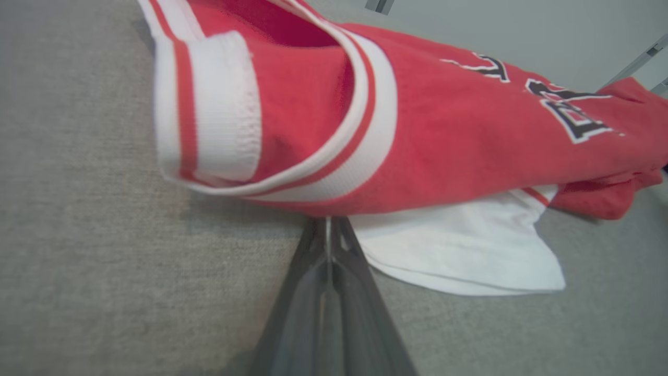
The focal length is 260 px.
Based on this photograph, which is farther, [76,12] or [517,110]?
[76,12]

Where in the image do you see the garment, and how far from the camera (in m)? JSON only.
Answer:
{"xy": [443, 151], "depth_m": 0.091}

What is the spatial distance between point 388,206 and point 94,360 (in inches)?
3.66

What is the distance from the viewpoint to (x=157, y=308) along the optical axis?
70 mm

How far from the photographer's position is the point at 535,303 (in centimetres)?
11.8

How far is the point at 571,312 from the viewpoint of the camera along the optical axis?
12.4 centimetres

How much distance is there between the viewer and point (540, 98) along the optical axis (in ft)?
0.373

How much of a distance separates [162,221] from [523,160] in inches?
5.25

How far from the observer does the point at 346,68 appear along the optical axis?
0.080 m

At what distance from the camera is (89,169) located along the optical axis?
8.1 cm

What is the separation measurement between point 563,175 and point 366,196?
0.098 metres

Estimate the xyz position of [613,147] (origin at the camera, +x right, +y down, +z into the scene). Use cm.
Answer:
(13.4, -2.6, 11.5)

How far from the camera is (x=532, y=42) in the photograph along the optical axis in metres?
0.706

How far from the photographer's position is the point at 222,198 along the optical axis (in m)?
0.092

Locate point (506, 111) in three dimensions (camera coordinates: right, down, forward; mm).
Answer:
(66, -34, 95)

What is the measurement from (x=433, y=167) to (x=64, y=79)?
0.487 feet

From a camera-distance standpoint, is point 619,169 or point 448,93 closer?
point 448,93

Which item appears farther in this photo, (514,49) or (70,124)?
(514,49)
